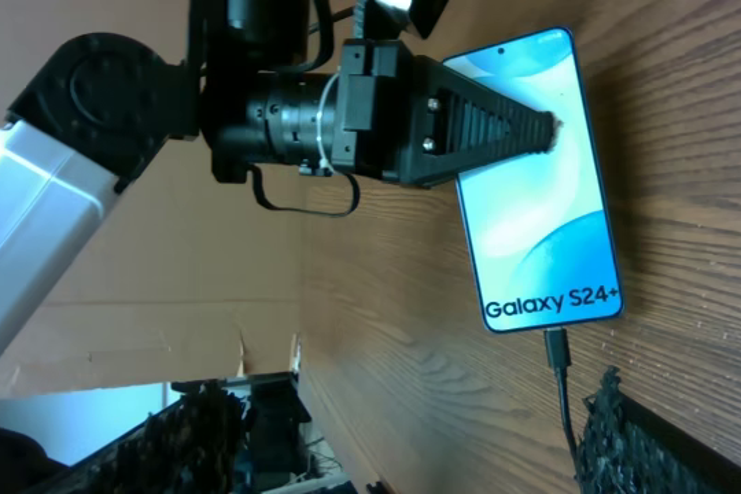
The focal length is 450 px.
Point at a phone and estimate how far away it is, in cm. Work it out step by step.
Pixel: (533, 198)
Edges: (460, 196), (599, 169)
Size in the image = √((599 - 460)² + (196 - 169)²) = 142 px
True size ≈ 7.3 cm
Depth = focal length × true size / size in the image = 450 × 7.3 / 142 = 23.1 cm
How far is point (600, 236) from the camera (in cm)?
23.0
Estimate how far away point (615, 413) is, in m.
0.083
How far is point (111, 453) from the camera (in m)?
0.064
